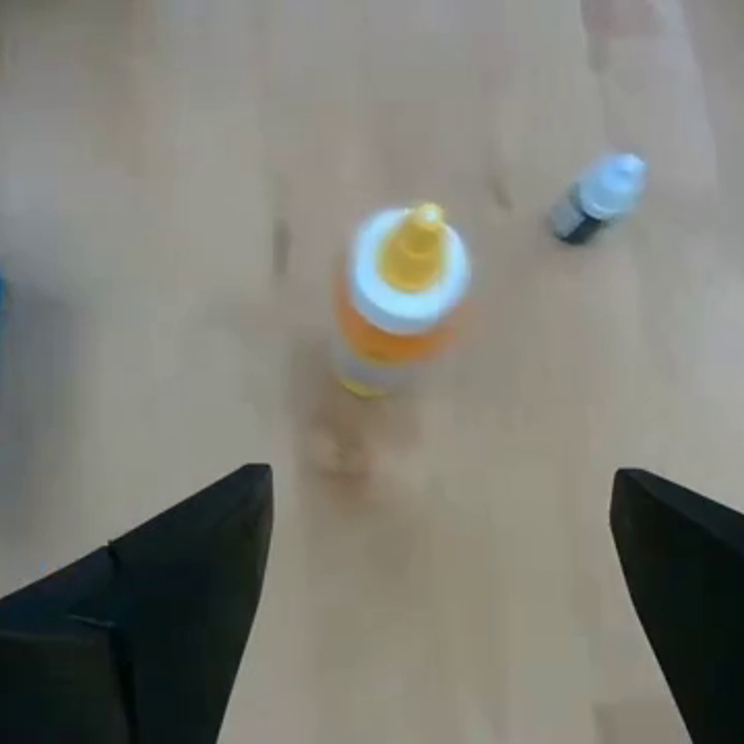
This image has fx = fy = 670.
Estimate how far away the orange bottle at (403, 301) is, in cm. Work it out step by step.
Physical size ≈ 2.8 cm
Edge pixels: (340, 279), (450, 319)
Size in pixels = √((450 - 340)² + (319 - 279)²) = 117 px
Distance from the camera = focal length × physical size / size in pixels = 670 × 2.8 / 117 = 16.0 cm
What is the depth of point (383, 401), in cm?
24.4
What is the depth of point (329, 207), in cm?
25.5
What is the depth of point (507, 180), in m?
0.265
